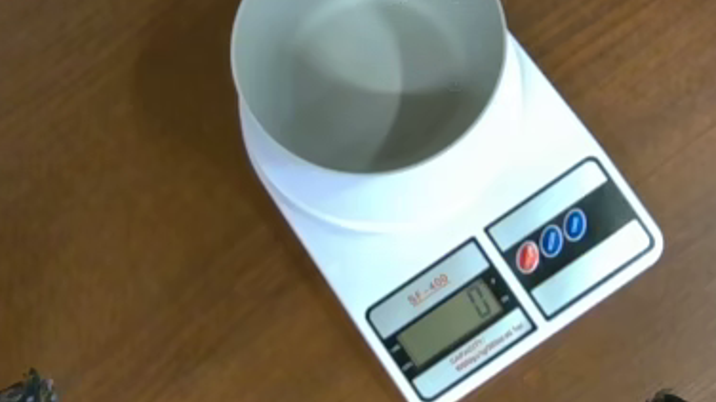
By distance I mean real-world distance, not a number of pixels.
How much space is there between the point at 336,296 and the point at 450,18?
15.5 centimetres

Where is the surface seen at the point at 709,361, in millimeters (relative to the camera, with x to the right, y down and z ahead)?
(178, 81, 311)

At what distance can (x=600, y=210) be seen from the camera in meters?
0.311

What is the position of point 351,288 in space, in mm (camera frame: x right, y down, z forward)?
(-3, 44, 312)

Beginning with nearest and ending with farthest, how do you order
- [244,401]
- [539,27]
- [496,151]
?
[496,151] < [244,401] < [539,27]

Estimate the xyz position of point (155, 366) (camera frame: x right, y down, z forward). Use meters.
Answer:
(-0.111, 0.090, 0.336)

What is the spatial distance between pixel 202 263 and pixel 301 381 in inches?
3.35

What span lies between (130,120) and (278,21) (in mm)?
122

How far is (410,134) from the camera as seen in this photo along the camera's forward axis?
0.988ft

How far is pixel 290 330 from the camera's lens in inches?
13.10

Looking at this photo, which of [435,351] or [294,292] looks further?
[294,292]

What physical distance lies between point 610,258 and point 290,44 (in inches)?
7.61

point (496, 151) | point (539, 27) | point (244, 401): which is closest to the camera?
point (496, 151)

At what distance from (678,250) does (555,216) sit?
72 mm

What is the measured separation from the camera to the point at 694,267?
320 millimetres

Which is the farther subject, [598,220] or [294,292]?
[294,292]

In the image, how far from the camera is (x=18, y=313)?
34.9 centimetres

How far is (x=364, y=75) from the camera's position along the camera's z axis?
1.021 feet

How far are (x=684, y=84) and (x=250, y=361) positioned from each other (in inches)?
11.04

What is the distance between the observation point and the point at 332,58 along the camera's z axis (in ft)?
1.031

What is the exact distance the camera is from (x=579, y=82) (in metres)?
0.343

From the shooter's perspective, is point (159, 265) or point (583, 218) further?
point (159, 265)

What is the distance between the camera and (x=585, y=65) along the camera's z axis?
1.132 ft
